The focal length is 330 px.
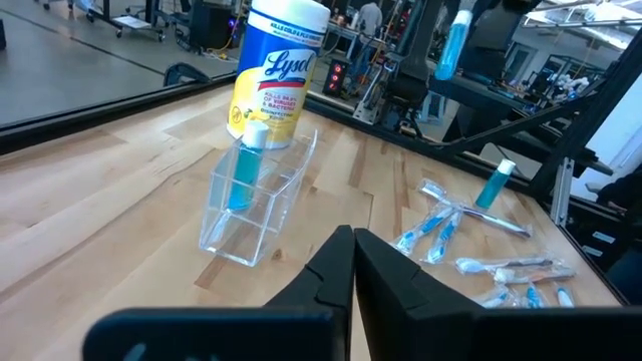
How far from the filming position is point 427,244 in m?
0.426

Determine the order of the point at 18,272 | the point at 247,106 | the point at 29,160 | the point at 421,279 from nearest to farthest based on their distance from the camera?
the point at 421,279 < the point at 18,272 < the point at 29,160 < the point at 247,106

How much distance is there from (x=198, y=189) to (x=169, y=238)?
0.088 meters

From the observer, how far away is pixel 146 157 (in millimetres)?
385

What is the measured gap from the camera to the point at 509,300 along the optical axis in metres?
0.368

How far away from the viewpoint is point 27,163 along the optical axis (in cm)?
30.8

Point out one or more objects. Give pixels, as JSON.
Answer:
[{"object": "holder", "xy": [255, 205]}]

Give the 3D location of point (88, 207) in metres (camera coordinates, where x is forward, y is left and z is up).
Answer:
(0.286, 0.209, -0.021)

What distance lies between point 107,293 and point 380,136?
0.599 meters

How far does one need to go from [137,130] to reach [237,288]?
285 millimetres

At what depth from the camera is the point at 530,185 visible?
723 mm

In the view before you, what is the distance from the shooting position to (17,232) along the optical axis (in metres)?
0.239

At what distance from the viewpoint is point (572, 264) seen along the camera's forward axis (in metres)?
0.510

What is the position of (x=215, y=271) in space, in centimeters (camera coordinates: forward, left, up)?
(27.5, 9.2, -7.4)

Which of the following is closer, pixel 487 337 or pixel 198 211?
pixel 487 337

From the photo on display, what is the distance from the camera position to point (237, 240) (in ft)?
1.024

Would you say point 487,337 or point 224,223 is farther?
point 224,223

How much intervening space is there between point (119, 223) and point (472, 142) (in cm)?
70.3
